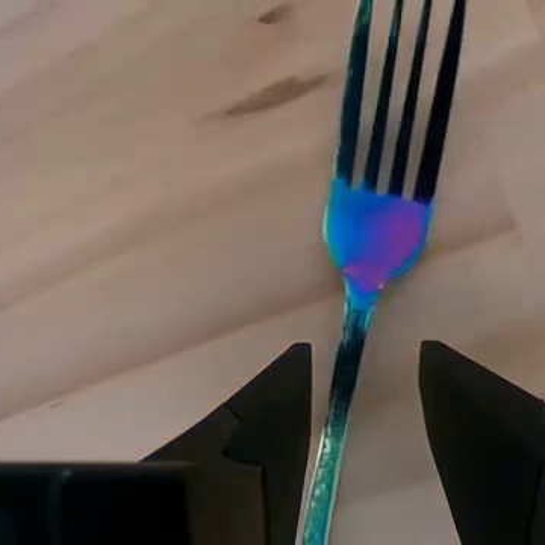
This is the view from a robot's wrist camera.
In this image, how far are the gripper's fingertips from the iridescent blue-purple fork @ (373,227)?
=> 3.1 cm
